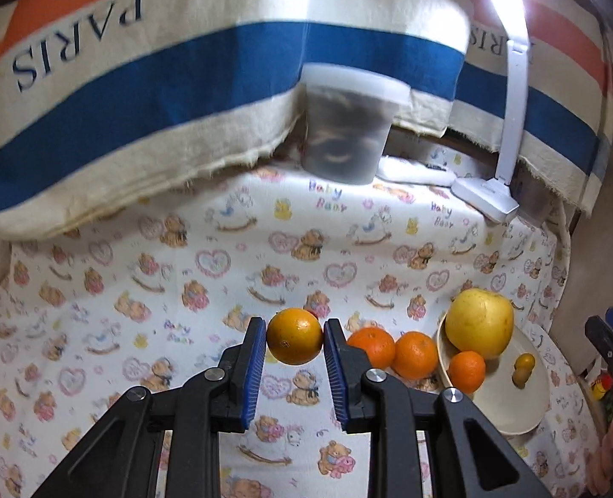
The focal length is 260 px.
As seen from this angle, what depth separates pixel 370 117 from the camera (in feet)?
0.669

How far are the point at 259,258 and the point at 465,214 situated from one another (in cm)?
23.8

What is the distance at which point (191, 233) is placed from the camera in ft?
0.764

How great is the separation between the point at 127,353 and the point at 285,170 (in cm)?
23.6

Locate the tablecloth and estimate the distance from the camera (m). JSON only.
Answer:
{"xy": [208, 297], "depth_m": 0.261}

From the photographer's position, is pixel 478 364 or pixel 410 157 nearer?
pixel 478 364

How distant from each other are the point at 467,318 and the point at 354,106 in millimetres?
231

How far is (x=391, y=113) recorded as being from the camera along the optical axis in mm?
208

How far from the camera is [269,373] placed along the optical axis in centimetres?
21.9

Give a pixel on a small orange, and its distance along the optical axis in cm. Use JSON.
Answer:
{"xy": [295, 342], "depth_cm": 11.3}

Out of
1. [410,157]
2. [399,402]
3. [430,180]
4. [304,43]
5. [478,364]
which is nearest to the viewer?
[399,402]

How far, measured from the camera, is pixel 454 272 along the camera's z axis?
300 millimetres

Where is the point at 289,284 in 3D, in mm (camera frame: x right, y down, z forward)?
(-18, 38, 274)

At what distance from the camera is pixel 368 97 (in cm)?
18.7

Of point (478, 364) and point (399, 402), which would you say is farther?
point (478, 364)

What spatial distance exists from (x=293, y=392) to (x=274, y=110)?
0.239m

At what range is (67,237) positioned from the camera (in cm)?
20.1

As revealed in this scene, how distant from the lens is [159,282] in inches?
9.67

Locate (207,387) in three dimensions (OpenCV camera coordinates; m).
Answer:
(-0.029, 0.041, 0.065)
